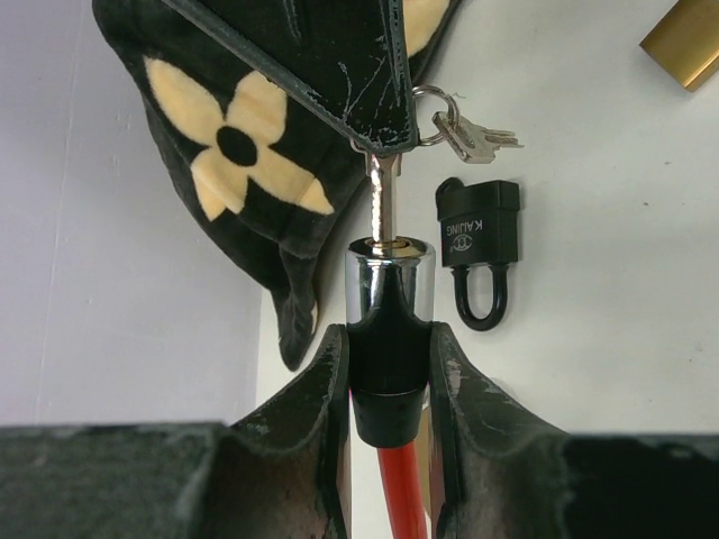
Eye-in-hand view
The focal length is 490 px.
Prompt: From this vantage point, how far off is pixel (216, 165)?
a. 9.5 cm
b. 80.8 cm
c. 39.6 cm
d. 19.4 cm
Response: c.

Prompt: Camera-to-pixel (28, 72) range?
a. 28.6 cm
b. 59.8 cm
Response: b.

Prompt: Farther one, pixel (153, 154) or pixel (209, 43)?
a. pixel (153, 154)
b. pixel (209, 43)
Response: a.

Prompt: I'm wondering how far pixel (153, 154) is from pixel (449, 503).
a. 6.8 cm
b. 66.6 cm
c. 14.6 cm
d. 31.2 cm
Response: b.

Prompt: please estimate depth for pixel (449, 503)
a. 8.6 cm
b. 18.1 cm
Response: a.

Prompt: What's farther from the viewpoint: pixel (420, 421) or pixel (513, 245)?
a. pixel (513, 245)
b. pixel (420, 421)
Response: a.

